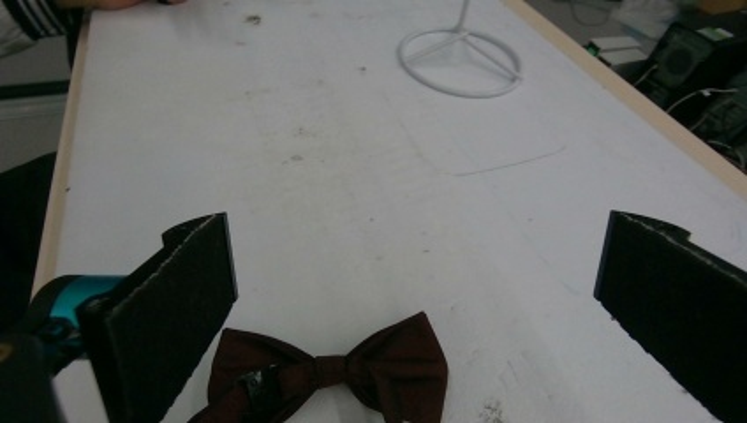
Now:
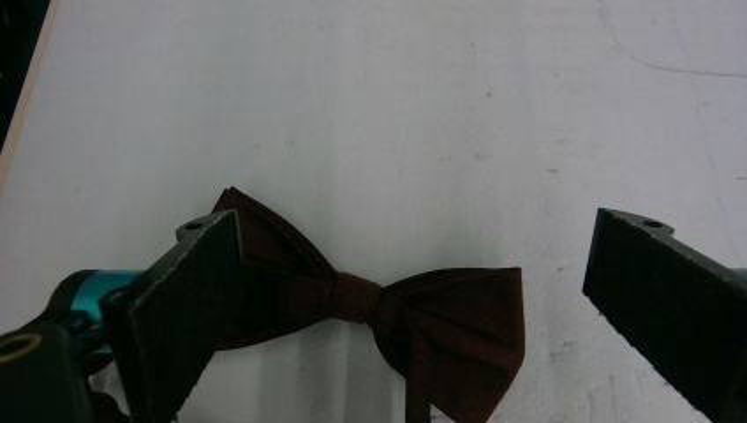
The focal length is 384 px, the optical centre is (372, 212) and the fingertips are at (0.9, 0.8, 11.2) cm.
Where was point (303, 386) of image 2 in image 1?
out of view
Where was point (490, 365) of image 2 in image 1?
[429, 378]
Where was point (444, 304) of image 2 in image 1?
[386, 349]
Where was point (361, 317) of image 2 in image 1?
[338, 378]
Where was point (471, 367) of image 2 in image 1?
[418, 384]
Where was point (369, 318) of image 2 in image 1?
[343, 375]
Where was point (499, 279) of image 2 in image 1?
[414, 322]
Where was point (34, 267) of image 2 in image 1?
out of view
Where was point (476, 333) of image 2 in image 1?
[413, 361]
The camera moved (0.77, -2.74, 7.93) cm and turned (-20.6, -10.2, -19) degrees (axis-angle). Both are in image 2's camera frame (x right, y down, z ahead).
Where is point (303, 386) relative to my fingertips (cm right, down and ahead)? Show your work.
In image 1: out of view, so can't triangulate
Depth ≈ 13.5 cm
Right of the camera = (x − centre x) × depth ÷ focal length = (303 − 372) × 13.5 ÷ 384 = -2.4 cm
Down from the camera = (y − centre y) × depth ÷ focal length = (386 − 212) × 13.5 ÷ 384 = 6.1 cm
Offset = (right, down, depth) − fingertips = (-2.4, 6.1, 13.5) − (0.9, 0.8, 11.2) = (-3.3, 5.3, 2.3) cm
Between the fingers? no
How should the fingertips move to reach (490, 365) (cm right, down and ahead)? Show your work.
In image 1: (429, 378)
Lens distortion: small
Corrected for the turn = (429, 378) rotated by (20.6, 10.2, 19) degrees = (460, 255)
Parallax in y = 255 − 365 = -110 px
Pixels from centre = 255 − 212 = 43 px
Depth = (focal length × move down − pixels from centre × move ahead) ÷ parallax = (384 × (-2.74) − 43 × 7.93) ÷ (-110) = (-1052.16 − 340.99) ÷ (-110) = -1393.15 ÷ (-110) = 12.7 cm
Right of the camera = (x − centre x) × depth ÷ focal length = (490 − 372) × 12.7 ÷ 384 = 3.9 cm
Down from the camera = (y − centre y) × depth ÷ focal length = (365 − 212) × 12.7 ÷ 384 = 5.1 cm
Offset = (right, down, depth) − fingertips = (3.9, 5.1, 12.7) − (0.9, 0.8, 11.2) = (3.0, 4.3, 1.5) cm
Between the fingers? no
